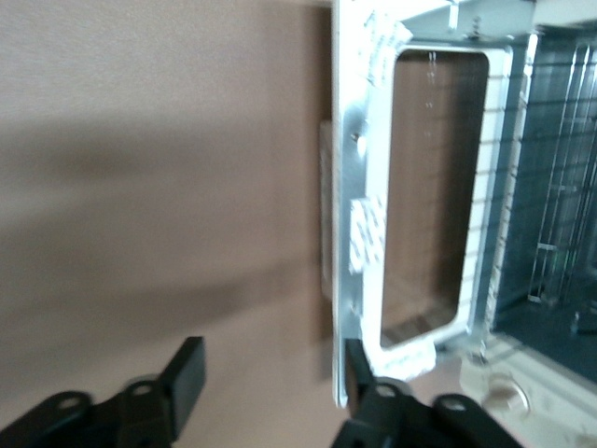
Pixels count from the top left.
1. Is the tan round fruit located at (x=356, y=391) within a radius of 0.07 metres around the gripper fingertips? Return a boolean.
I can't tell, because I don't see any tan round fruit.
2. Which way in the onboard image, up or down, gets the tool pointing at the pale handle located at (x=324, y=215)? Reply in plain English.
Up.
